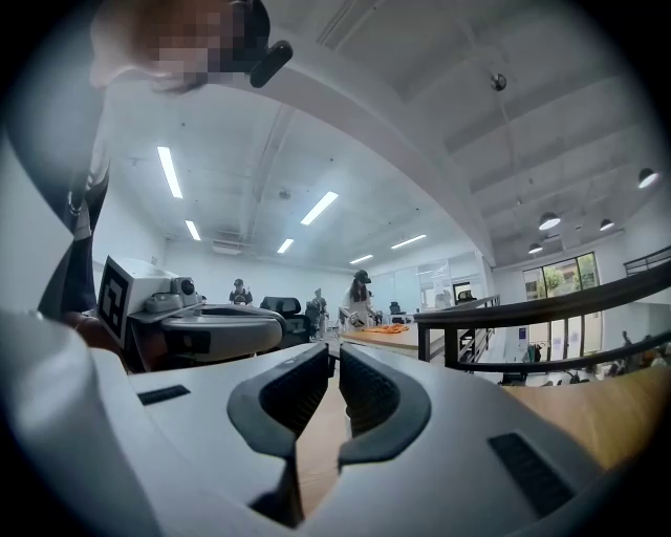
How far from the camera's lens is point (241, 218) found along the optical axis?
13.959 feet

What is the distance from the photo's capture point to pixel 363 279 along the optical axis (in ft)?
7.567

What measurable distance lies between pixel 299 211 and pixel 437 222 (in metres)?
4.773

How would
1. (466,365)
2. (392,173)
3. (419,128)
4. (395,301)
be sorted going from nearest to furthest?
(466,365), (419,128), (392,173), (395,301)

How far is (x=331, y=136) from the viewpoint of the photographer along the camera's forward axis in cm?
232.3

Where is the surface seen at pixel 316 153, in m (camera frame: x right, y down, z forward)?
(-0.358, -2.184, 2.655)

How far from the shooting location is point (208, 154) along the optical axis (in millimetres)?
2082

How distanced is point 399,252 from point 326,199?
14.671 ft

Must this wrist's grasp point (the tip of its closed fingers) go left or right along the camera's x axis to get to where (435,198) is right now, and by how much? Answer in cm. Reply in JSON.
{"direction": "right", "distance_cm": 120.3}

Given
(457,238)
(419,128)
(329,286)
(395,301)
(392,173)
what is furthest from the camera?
(329,286)

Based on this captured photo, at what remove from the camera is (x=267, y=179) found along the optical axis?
300.4cm

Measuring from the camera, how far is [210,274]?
15.483 feet

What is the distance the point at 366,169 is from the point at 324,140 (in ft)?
3.734

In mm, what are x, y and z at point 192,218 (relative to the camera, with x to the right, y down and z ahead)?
(-4375, -1501, 3797)

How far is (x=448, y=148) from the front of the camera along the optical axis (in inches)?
90.83

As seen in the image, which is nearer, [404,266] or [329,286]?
[404,266]

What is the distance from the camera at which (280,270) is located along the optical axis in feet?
19.943

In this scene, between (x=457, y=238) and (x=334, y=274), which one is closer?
(x=457, y=238)

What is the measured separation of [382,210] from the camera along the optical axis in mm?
4595

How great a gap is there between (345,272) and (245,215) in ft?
15.384

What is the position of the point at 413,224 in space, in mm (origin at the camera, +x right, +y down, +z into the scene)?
(2864, -1545, 5322)

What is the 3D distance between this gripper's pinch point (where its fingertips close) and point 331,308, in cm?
680.6

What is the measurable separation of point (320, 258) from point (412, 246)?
380.9cm

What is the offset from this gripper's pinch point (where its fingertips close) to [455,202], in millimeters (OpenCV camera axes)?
(1564, -886, 1569)

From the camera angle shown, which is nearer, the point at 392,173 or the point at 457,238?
the point at 392,173

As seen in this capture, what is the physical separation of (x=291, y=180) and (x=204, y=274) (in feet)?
14.299

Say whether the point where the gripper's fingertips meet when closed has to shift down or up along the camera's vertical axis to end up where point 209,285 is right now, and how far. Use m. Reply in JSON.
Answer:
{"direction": "down", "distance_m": 0.580}
